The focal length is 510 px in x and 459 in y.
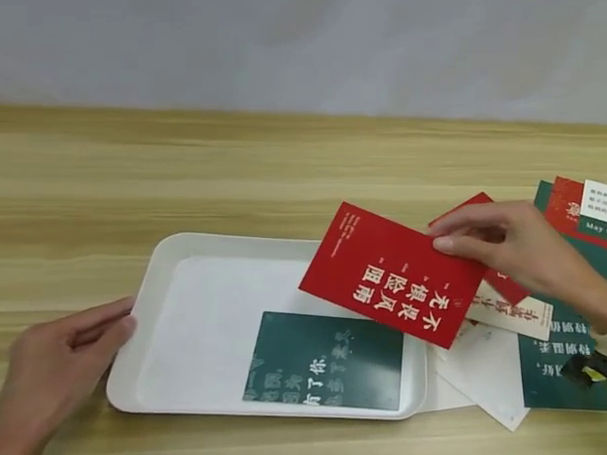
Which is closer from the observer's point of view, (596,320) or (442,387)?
(596,320)

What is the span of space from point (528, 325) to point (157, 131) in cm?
51.5

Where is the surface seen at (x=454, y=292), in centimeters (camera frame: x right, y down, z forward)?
(13.0, 6.3, 42.7)

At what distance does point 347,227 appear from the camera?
44.7cm

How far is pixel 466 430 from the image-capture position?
45.8cm

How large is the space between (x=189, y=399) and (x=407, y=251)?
245mm

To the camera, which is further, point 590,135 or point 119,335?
point 590,135

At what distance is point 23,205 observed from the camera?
2.076ft

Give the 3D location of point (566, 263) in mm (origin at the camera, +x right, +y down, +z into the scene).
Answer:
(196, 31, 350)

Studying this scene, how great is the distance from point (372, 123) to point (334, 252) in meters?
0.30

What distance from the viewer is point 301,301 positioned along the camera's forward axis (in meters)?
0.54

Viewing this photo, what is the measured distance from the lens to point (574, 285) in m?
0.34

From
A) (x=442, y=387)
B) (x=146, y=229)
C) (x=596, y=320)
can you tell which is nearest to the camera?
(x=596, y=320)

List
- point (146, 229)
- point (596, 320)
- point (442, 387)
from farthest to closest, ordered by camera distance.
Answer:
point (146, 229) → point (442, 387) → point (596, 320)

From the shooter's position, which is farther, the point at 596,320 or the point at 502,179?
the point at 502,179

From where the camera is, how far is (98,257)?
57.8cm

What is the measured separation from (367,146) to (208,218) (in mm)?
219

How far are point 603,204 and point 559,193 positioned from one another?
56 mm

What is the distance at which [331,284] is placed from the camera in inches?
17.70

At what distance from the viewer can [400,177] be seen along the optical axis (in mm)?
626

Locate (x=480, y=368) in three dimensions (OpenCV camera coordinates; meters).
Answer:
(0.175, 0.157, 0.485)

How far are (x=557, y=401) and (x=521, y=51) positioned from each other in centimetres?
47.7

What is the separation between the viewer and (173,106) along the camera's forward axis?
0.71m
